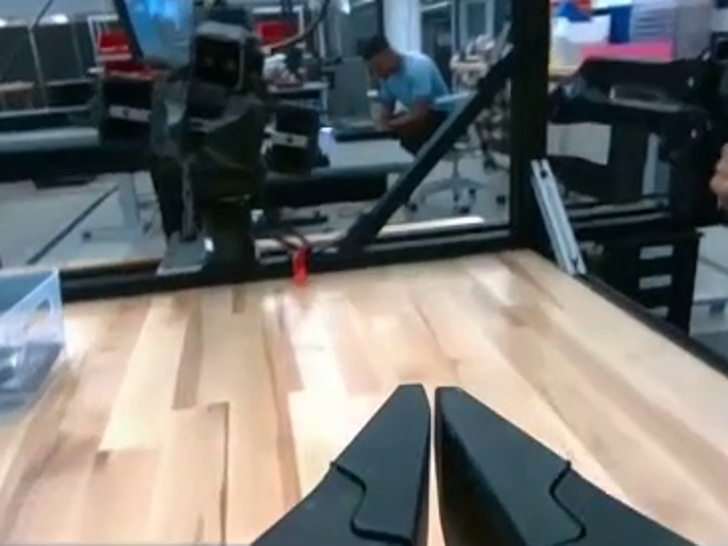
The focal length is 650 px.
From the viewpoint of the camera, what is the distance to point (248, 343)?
582mm

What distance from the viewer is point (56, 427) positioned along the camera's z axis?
46.5cm

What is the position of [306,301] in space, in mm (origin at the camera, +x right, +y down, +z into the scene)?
(-60, 31, 673)

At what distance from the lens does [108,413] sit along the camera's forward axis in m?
0.479

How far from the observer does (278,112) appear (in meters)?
0.576

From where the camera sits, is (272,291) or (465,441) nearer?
(465,441)

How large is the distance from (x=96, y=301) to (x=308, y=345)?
0.947 ft

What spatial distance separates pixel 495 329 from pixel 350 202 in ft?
1.763

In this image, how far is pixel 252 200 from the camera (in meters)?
0.740

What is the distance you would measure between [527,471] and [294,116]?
1.749ft

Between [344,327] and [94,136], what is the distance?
0.660 metres

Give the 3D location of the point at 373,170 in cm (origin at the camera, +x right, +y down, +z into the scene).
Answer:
(1.6, -16.6, 106.2)

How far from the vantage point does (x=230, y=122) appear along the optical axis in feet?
1.785

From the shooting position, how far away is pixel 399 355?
21.22 inches

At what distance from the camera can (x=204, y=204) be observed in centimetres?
71.9

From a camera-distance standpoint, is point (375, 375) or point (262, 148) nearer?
point (375, 375)

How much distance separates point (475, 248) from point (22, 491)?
0.555 metres

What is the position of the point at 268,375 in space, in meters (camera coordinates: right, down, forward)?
(-0.077, 0.083, 0.519)

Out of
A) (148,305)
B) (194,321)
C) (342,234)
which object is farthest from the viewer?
(342,234)

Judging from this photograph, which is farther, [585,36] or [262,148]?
[585,36]

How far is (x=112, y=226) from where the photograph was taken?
3897 millimetres

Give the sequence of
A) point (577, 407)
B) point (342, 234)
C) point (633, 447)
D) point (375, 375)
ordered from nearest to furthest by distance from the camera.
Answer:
point (633, 447)
point (577, 407)
point (375, 375)
point (342, 234)

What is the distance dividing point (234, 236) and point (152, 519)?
418 mm
